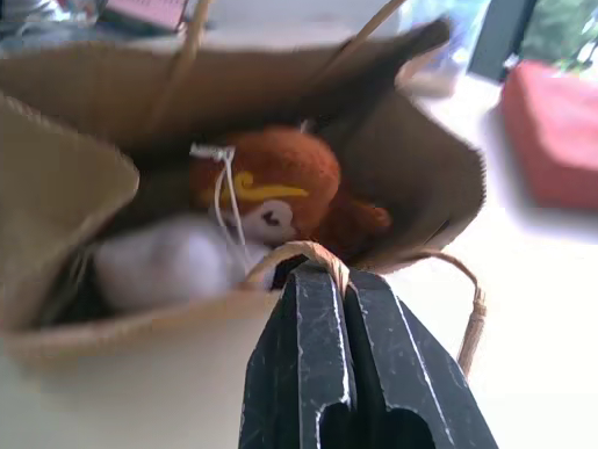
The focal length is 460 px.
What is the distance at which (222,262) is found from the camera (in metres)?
0.22

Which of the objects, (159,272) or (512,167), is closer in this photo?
(159,272)

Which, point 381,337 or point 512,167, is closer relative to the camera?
point 381,337

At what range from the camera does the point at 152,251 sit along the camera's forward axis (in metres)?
0.21

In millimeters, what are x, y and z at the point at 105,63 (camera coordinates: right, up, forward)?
(-71, 59, 166)

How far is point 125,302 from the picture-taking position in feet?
0.70

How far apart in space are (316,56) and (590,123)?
331mm

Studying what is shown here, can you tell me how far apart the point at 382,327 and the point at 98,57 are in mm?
147

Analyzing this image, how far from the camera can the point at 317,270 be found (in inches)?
3.41

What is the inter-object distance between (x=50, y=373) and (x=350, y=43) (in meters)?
0.21

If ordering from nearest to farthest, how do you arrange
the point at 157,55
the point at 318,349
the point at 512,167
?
the point at 318,349
the point at 157,55
the point at 512,167

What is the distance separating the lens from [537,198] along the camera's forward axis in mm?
387

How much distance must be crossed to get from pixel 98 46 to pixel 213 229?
0.10 metres

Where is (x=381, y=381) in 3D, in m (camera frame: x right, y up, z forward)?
(0.011, -0.021, 0.060)

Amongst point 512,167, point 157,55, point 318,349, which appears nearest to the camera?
point 318,349

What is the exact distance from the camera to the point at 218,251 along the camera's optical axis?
8.82 inches

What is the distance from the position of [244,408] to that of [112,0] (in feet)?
3.38

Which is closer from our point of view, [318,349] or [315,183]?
[318,349]

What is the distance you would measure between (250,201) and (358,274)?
0.493 feet

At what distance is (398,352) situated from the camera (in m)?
0.07

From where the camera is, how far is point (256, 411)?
2.35 inches

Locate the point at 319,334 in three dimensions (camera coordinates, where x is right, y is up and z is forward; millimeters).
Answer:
(3, -16, 67)

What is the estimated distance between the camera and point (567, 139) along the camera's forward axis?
38.6 cm
